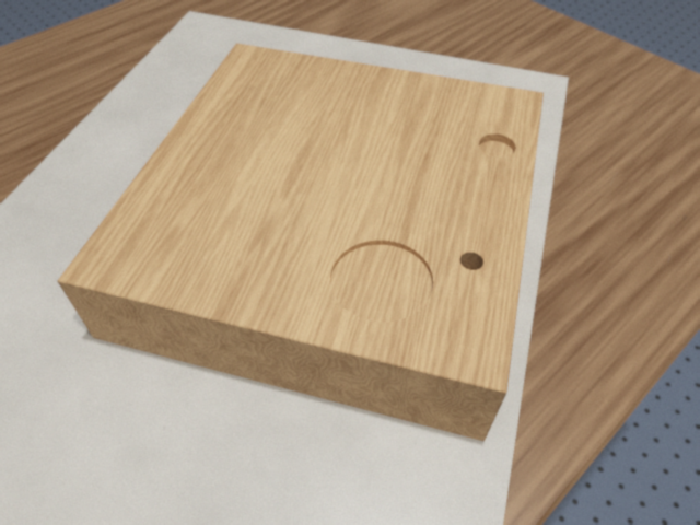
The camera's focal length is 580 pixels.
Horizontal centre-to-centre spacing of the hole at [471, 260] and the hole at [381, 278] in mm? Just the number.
45
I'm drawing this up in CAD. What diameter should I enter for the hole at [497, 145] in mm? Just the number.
21
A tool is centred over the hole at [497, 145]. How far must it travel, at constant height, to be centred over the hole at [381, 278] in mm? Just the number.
119
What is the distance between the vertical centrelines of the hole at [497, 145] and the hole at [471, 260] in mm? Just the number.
90
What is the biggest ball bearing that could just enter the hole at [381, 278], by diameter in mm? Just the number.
49
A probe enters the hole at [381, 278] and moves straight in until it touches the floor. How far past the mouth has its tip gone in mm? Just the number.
4
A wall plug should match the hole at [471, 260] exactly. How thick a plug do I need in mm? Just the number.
11
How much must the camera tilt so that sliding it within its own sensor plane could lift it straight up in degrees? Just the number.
51
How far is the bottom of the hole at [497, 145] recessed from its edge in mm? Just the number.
5
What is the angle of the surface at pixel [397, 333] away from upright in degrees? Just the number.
90
